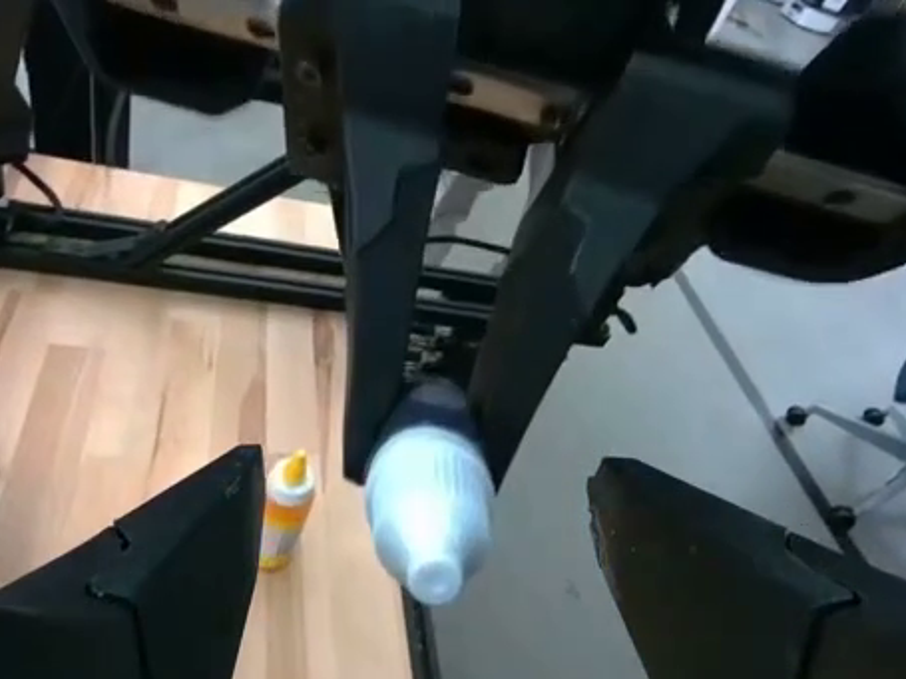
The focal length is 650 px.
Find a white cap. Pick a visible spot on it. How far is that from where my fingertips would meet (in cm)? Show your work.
Where the fingertips would meet: pixel (435, 477), depth ≈ 11.0 cm
White cap: pixel (431, 486), depth ≈ 8.2 cm
Ahead = object depth − fingertip depth = 8.2 − 11.0 = -2.8 cm
Right of the fingertips ≈ -0.3 cm
Down from the fingertips ≈ -0.4 cm
Straight-line distance = √(ahead² + right² + down²) = √((-2.8)² + (-0.3)² + (-0.4)²) = 2.8 cm
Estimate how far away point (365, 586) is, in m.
0.460
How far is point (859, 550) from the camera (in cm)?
186.4
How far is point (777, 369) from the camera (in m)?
2.396
